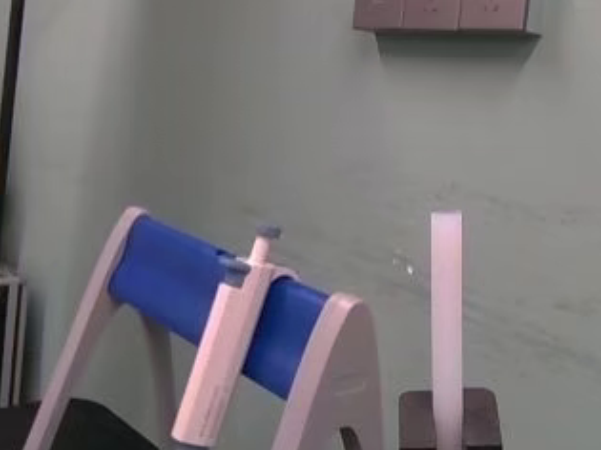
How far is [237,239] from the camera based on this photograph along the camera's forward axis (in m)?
1.181

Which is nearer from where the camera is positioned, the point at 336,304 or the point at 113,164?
the point at 336,304

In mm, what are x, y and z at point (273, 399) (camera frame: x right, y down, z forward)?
(-34, 244, 1104)

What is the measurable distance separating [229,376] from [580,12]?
1.648ft

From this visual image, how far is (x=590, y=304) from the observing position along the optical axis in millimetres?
730

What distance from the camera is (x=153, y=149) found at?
1371mm

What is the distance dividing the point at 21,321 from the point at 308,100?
1.009 m

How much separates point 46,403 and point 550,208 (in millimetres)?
501

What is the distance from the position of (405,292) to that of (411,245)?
59 mm

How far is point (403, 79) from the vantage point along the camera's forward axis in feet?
2.986

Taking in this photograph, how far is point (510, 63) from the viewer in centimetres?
79.0

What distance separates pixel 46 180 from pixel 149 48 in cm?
48.5

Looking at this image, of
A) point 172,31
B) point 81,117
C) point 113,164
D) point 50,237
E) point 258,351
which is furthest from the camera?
point 50,237

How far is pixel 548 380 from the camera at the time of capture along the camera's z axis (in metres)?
0.772

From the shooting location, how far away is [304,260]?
3.485ft

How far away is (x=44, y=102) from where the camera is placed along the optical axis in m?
1.721

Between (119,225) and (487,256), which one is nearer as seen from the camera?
(119,225)

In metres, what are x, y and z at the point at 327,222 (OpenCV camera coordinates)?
(0.037, -0.005, 1.022)

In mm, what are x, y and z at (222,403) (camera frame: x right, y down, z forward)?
(-48, 113, 506)

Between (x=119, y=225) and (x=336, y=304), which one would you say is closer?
(x=336, y=304)

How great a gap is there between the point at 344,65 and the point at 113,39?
26.02 inches

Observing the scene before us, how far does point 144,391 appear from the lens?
145.4 cm

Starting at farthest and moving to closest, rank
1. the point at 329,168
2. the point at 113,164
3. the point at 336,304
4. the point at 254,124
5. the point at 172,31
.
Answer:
the point at 113,164 > the point at 172,31 > the point at 254,124 > the point at 329,168 > the point at 336,304
